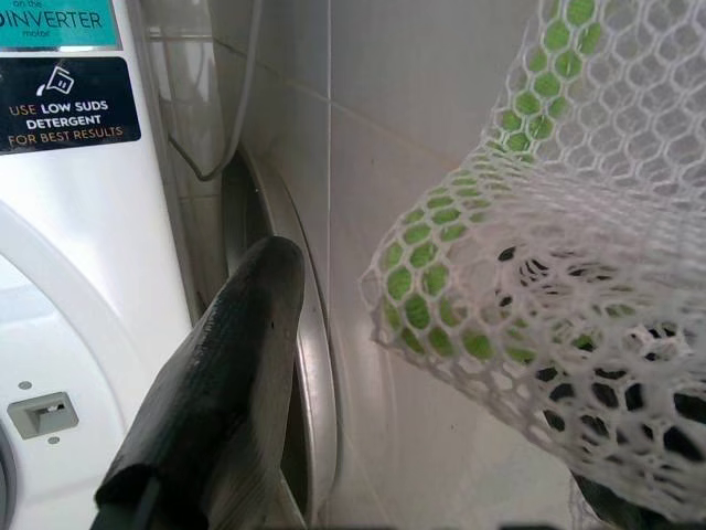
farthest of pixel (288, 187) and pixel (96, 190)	pixel (288, 187)
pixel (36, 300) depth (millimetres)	219
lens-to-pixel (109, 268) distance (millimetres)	221
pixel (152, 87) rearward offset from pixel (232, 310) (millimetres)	142
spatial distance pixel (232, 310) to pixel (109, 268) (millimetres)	180
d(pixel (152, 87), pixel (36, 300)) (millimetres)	119
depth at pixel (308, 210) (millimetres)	397
